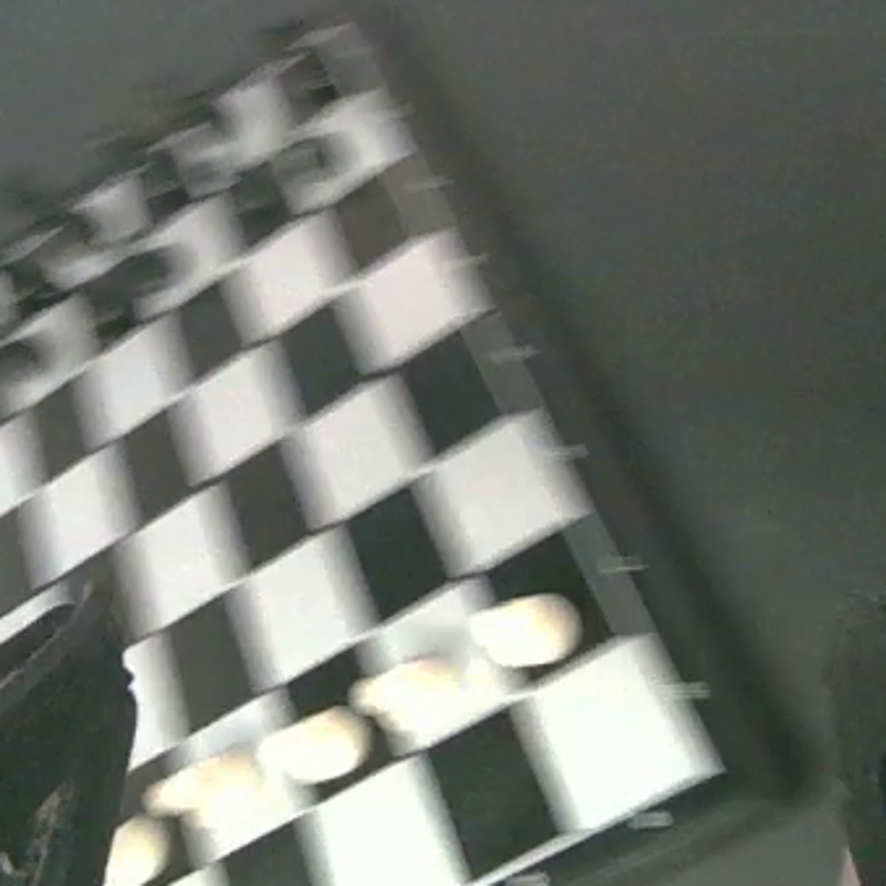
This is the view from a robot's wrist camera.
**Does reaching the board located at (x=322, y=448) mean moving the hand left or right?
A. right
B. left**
B. left

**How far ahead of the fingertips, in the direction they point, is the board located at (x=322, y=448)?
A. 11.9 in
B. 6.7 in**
B. 6.7 in

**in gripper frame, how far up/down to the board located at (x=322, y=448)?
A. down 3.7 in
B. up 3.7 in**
A. down 3.7 in

